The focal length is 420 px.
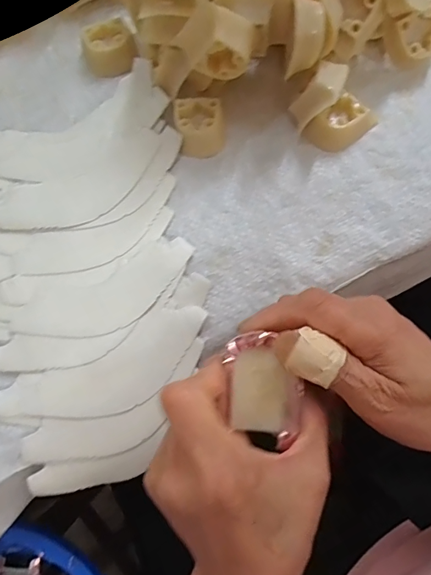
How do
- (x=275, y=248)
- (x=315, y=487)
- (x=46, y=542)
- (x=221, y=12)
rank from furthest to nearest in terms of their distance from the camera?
(x=46, y=542)
(x=275, y=248)
(x=221, y=12)
(x=315, y=487)

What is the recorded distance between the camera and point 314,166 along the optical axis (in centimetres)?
28.7

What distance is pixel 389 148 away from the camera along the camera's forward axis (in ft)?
0.944

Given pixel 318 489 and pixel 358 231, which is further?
pixel 358 231

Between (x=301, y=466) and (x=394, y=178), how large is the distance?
197 mm

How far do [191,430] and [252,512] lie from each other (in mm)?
42

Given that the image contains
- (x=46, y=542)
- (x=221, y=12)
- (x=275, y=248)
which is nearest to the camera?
(x=221, y=12)

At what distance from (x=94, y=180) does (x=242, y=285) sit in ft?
0.396

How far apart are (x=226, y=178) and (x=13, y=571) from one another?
1.237 ft

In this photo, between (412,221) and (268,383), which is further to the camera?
(412,221)

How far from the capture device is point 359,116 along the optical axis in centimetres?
27.7

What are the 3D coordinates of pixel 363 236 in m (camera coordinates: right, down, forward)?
(0.096, -0.033, 0.274)

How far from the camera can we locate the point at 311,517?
19.2 centimetres

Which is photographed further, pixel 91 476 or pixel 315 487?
pixel 91 476

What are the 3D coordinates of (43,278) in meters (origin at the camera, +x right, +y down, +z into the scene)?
(-0.109, -0.006, 0.265)

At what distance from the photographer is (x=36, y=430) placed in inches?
9.72

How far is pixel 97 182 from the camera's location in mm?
280

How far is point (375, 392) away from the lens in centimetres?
18.7

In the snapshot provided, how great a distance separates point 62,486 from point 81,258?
0.451ft

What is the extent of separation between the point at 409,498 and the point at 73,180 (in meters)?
0.324

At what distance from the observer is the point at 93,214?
274 millimetres

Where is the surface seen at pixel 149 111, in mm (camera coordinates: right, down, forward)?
(-45, -122, 290)

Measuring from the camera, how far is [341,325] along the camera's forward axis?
19.1cm
